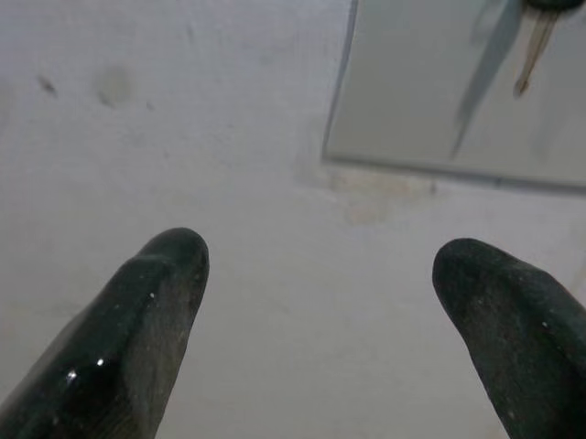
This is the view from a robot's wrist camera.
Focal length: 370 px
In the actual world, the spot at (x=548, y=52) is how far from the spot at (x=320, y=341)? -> Roughly 22.2 centimetres
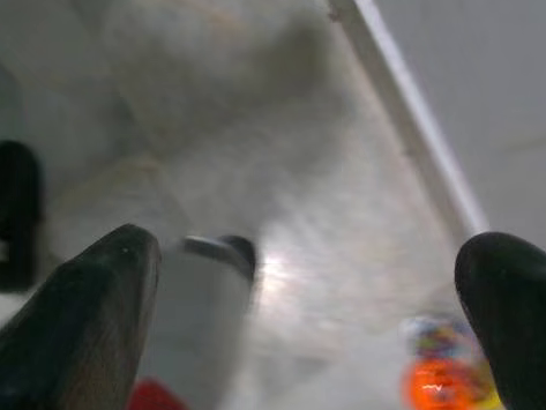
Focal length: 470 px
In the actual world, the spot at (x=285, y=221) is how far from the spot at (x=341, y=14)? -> Roughly 27.1 centimetres
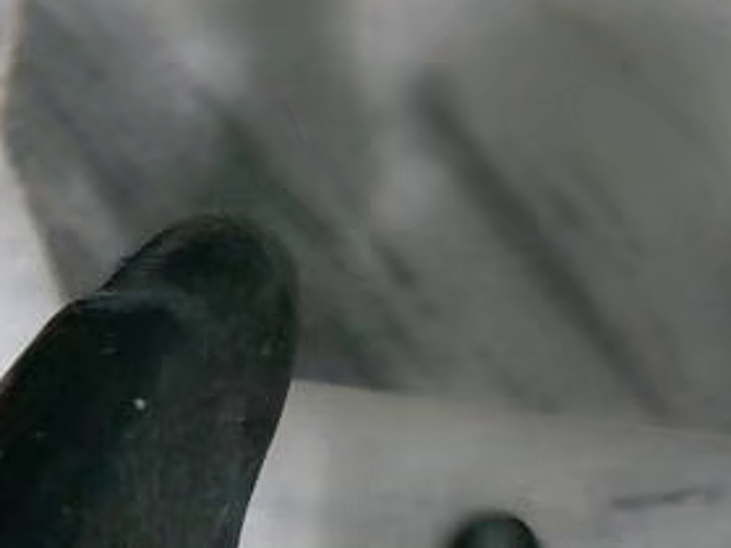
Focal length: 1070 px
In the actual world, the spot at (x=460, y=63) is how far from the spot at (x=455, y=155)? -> Roughly 6.0 centimetres
